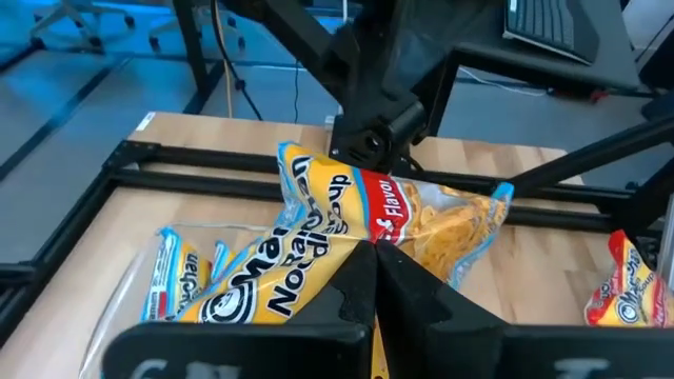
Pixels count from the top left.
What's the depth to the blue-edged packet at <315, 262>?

12.1 centimeters

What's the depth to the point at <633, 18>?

253.5 centimeters

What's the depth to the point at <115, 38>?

261.4 centimeters

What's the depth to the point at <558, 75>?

70.3 centimeters

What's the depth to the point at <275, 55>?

247.2 centimeters

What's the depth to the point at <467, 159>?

57.7 centimeters

